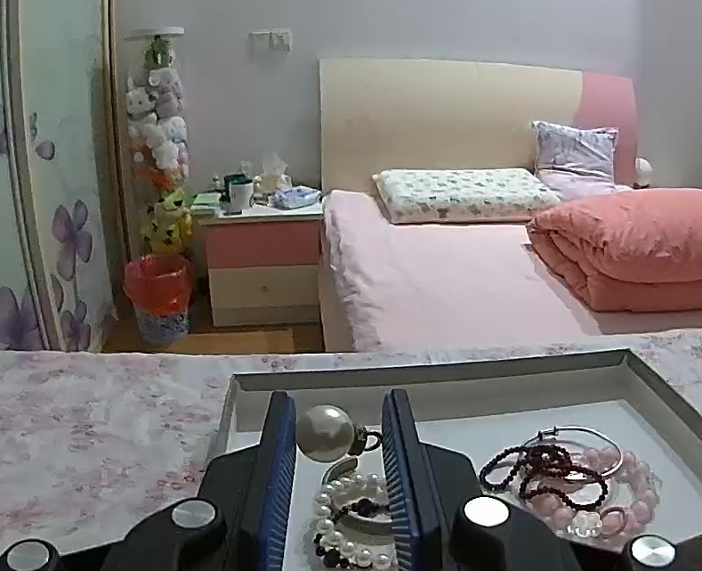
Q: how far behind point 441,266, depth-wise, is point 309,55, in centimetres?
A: 60 centimetres
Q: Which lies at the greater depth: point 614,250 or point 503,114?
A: Point 503,114
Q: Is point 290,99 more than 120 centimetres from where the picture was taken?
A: Yep
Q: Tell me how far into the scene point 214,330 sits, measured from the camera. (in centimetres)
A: 209 centimetres
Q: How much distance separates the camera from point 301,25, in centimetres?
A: 207 centimetres
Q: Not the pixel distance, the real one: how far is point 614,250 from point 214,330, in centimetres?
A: 148 centimetres
